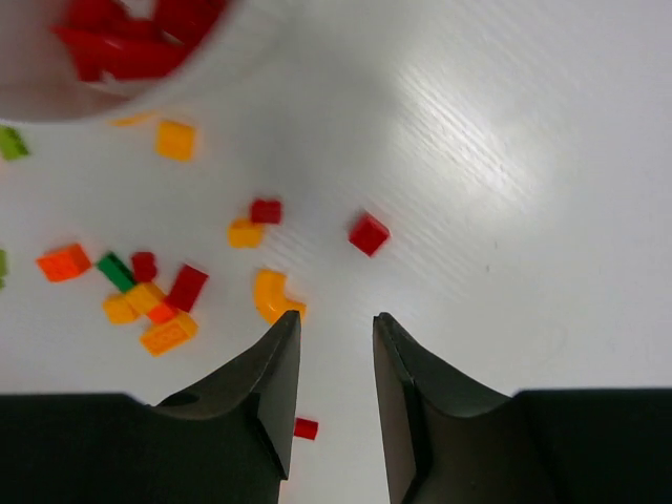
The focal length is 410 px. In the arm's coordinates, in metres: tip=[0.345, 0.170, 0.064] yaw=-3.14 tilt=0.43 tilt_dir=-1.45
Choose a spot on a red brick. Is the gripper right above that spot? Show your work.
Red brick: pixel (369, 233)
Spot straight below the gripper: (345, 232)
Gap right in the image ≈ 0.013 m
Gap up in the image ≈ 0.003 m
Image right, in the arm's axes = (cos(yaw), sin(yaw)) = (cos(-3.14), sin(-3.14)) = (-1.000, -0.002)
Image up, in the arm's axes = (-sin(yaw), cos(yaw)) = (0.002, -1.000)
Move = gap right * image right + gap up * image up = 0.013 * (-1.000, -0.002) + 0.003 * (0.002, -1.000) = (-0.013, -0.003) m
Goal = tip + move = (0.345, 0.170) + (-0.013, -0.003) = (0.332, 0.167) m
Length of the move = sqrt((-0.013)^2 + (-0.003)^2) = 0.013 m
Lined up (within 0.02 m)? 0.013 < 0.02, so yes
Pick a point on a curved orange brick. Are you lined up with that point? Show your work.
Curved orange brick: pixel (271, 294)
Spot straight below the gripper: (345, 232)
Gap right in the image ≈ -0.042 m
Gap up in the image ≈ -0.036 m
Image right, in the arm's axes = (cos(yaw), sin(yaw)) = (cos(-3.14), sin(-3.14)) = (-1.000, -0.002)
Image up, in the arm's axes = (-sin(yaw), cos(yaw)) = (0.002, -1.000)
Move = gap right * image right + gap up * image up = -0.042 * (-1.000, -0.002) + (-0.036) * (0.002, -1.000) = (0.042, 0.036) m
Goal = tip + move = (0.345, 0.170) + (0.042, 0.036) = (0.387, 0.206) m
Length of the move = sqrt(0.042^2 + 0.036^2) = 0.055 m
Lined up (within 0.02 m)? 0.055 >= 0.02, so no
